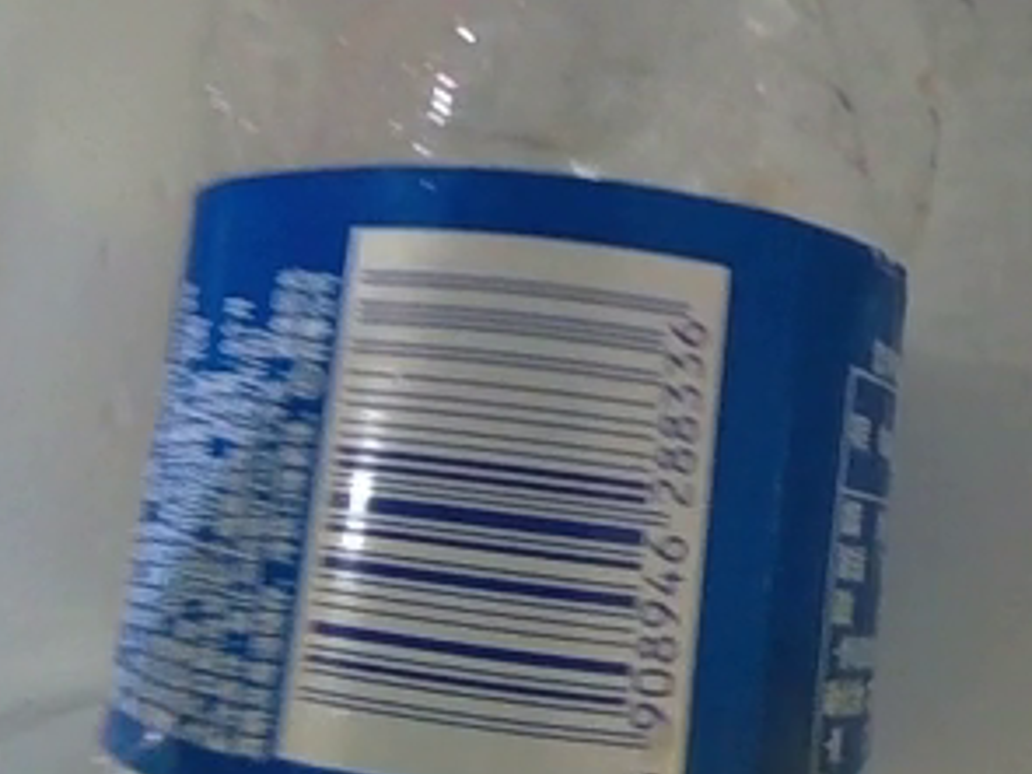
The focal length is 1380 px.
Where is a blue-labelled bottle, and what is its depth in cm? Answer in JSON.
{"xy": [484, 740], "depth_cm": 8.0}
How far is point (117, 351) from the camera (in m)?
0.128
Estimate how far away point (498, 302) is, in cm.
8.5
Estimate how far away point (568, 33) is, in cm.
9.4
